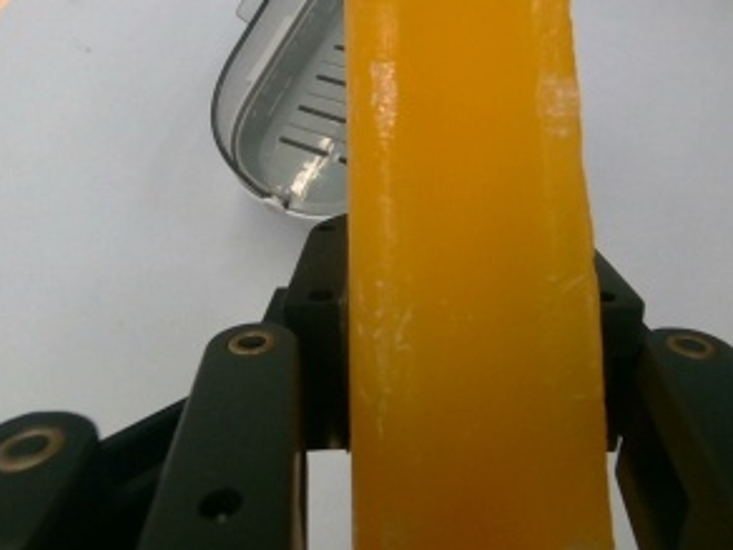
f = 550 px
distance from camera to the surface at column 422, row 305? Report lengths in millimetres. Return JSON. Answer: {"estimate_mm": 74}
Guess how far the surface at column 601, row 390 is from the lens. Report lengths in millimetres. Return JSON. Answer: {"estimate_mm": 72}
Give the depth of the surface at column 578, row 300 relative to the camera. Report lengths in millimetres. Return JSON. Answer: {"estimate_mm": 74}
